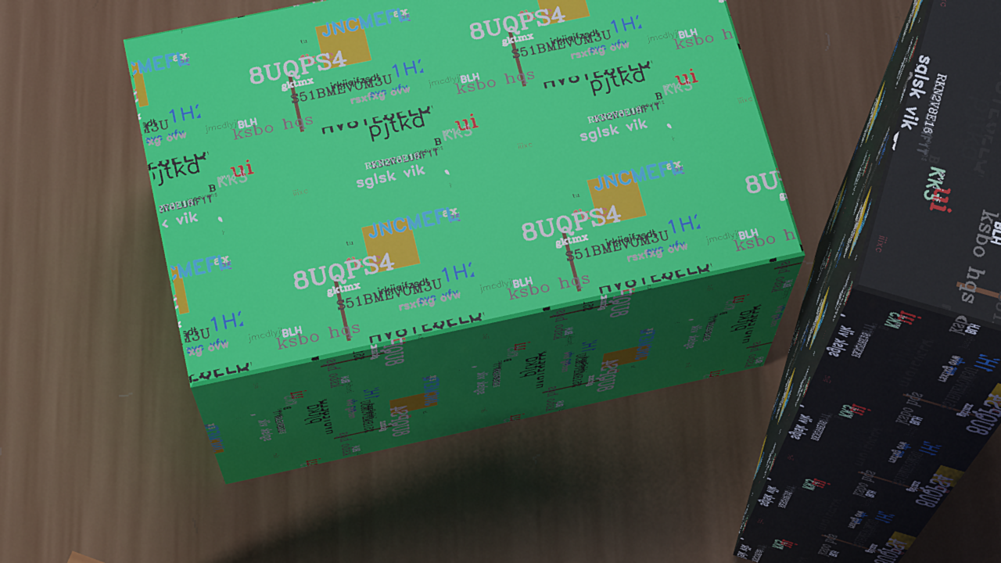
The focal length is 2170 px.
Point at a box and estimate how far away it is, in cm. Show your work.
Position in the image: (456, 214)
Opposite edges: (166, 263), (770, 142)
Size in the image = √((770 − 166)² + (263 − 142)²) = 616 px
Real size ≈ 15.2 cm
Depth = focal length × real size ÷ size in the image = 2170 × 15.2 ÷ 616 = 53.5 cm
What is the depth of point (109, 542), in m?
0.584
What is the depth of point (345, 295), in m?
0.523
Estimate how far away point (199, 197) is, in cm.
53.2
